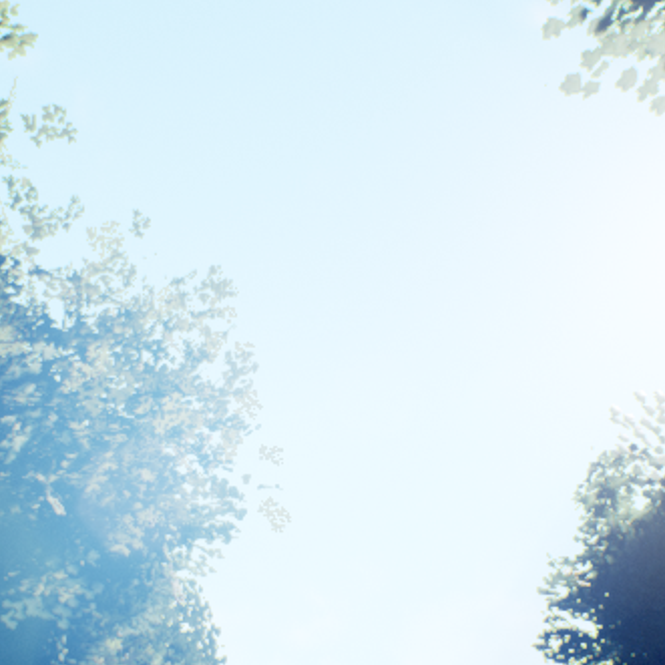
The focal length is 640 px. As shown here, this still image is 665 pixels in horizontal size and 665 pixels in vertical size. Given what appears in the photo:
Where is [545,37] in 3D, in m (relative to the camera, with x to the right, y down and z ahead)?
(4.88, -6.72, 17.35)

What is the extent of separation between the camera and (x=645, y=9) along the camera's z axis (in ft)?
41.6

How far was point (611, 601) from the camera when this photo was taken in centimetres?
2796

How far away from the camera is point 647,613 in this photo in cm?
2722

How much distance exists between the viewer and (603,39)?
18850mm

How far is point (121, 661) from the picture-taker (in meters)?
17.3

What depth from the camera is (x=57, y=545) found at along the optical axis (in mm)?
12028

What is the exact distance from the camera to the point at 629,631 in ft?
85.6

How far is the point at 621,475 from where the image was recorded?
33.9 m

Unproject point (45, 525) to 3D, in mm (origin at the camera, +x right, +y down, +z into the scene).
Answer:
(-5905, 3978, 12118)

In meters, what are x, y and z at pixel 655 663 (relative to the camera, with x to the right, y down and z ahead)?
(13.55, 14.23, 26.62)

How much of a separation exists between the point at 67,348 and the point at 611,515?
94.4 ft

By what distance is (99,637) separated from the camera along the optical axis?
14.7 meters
